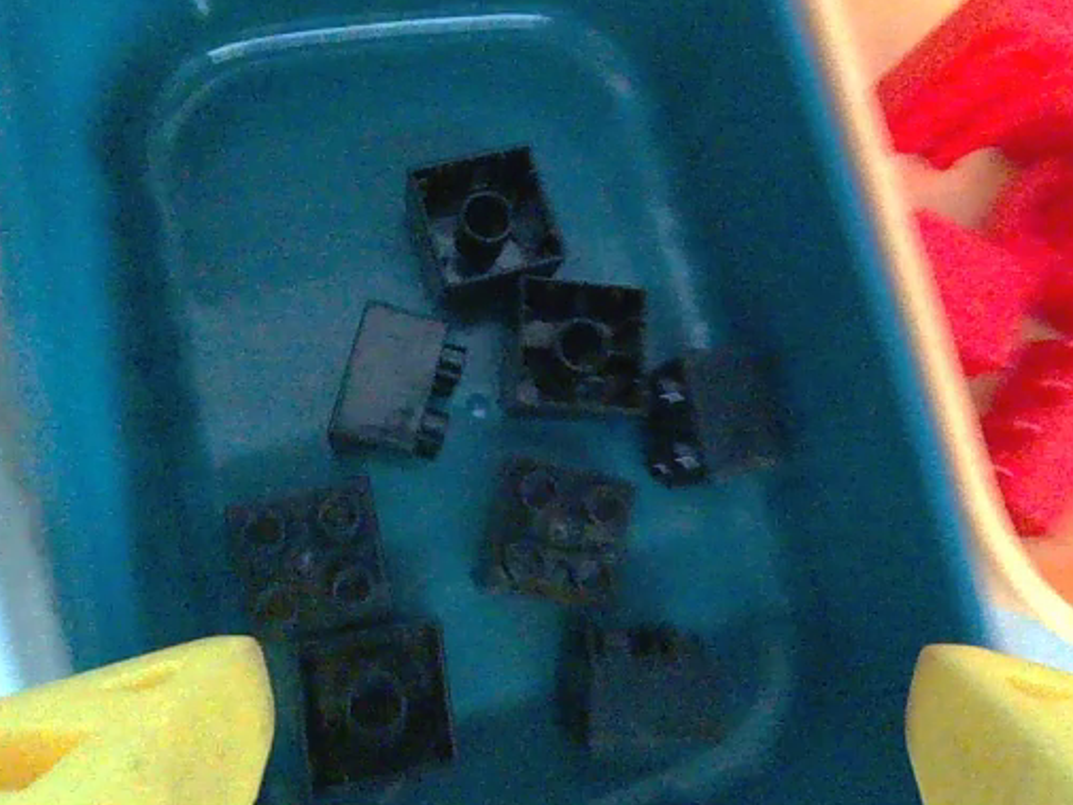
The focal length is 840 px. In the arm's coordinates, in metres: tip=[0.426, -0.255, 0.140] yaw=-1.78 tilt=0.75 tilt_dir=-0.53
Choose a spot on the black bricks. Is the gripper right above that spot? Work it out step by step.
Black bricks: at (557, 353)
Where the gripper would land: (453, 633)
Error right in the image ≈ 0.018 m
Error up in the image ≈ 0.065 m
Image right, in the arm's axes = (cos(yaw), sin(yaw)) = (cos(-1.78), sin(-1.78)) = (-0.208, -0.978)
Image up, in the arm's axes = (-sin(yaw), cos(yaw)) = (0.978, -0.208)
Move = error right * image right + error up * image up = 0.018 * (-0.208, -0.978) + 0.065 * (0.978, -0.208) = (0.060, -0.031) m
Goal = tip + move = (0.426, -0.255) + (0.060, -0.031) = (0.486, -0.286) m
Length of the move = sqrt(0.060^2 + (-0.031)^2) = 0.068 m
Lined up (within 0.02 m)? 0.068 >= 0.02, so no
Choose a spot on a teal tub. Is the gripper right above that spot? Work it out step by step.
Teal tub: at (66, 289)
Where the gripper would land: (453, 633)
Error right in the image ≈ -0.080 m
Error up in the image ≈ 0.064 m
Image right, in the arm's axes = (cos(yaw), sin(yaw)) = (cos(-1.78), sin(-1.78)) = (-0.208, -0.978)
Image up, in the arm's axes = (-sin(yaw), cos(yaw)) = (0.978, -0.208)
Move = error right * image right + error up * image up = -0.080 * (-0.208, -0.978) + 0.064 * (0.978, -0.208) = (0.079, 0.065) m
Goal = tip + move = (0.426, -0.255) + (0.079, 0.065) = (0.505, -0.190) m
Length of the move = sqrt(0.079^2 + 0.065^2) = 0.102 m
Lined up (within 0.02 m)? 0.102 >= 0.02, so no
